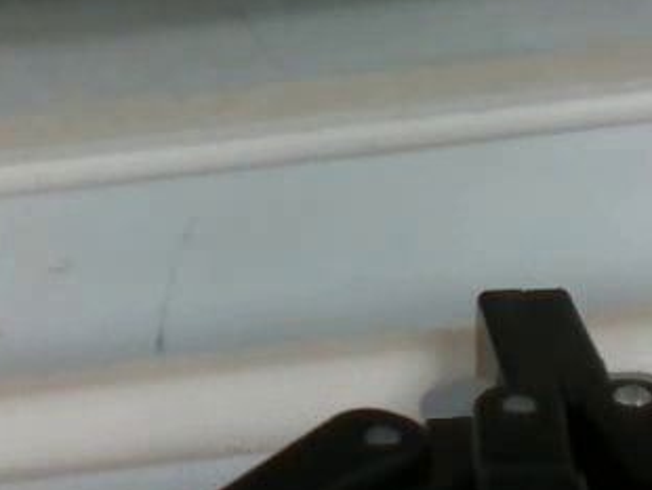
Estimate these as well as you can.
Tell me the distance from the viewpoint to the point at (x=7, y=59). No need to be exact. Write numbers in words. Forty-six centimetres
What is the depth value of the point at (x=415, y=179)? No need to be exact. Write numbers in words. Forty-two centimetres
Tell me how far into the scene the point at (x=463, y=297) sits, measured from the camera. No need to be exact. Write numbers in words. Forty centimetres
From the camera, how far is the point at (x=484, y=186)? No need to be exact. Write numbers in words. Forty-two centimetres
